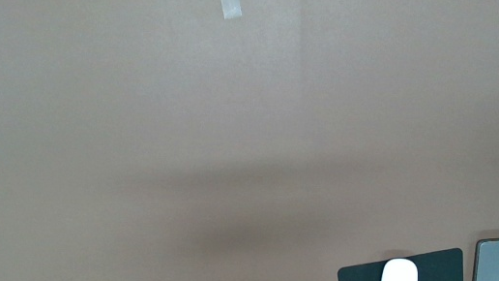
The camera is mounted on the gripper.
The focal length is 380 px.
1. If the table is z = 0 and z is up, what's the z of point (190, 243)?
0.0 cm.
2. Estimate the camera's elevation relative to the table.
54.8 cm.
